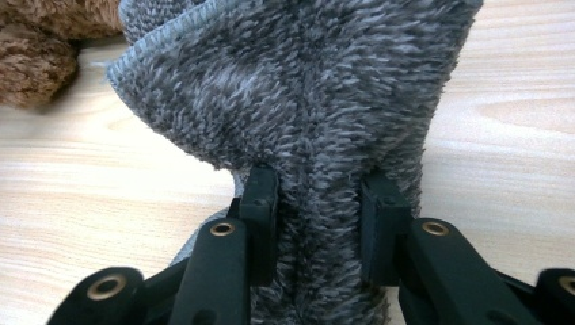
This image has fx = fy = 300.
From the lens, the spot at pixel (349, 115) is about 79 mm away.
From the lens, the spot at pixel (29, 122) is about 240 mm away.
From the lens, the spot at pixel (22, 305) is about 173 mm away.
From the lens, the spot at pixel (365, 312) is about 88 mm away.
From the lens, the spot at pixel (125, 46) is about 253 mm away.
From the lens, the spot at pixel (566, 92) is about 151 mm away.
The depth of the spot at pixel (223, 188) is 174 mm.
